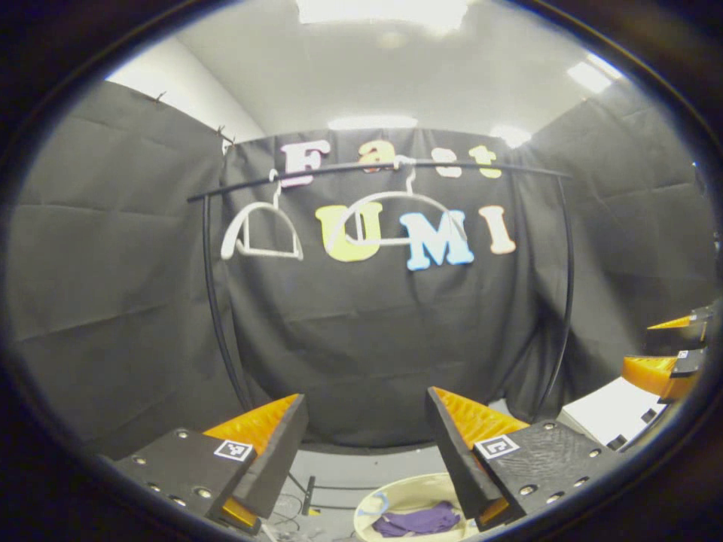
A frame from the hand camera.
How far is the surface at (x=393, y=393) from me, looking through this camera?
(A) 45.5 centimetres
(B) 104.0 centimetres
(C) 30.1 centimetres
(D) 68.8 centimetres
B

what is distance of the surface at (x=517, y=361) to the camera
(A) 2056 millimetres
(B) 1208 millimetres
B

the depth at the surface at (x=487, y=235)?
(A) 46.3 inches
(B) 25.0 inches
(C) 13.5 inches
A

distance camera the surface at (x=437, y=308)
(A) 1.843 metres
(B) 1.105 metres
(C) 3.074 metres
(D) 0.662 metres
B

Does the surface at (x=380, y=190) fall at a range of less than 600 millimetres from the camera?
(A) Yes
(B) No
B

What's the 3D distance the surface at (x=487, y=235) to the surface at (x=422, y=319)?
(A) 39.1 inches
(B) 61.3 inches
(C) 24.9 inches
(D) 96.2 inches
C

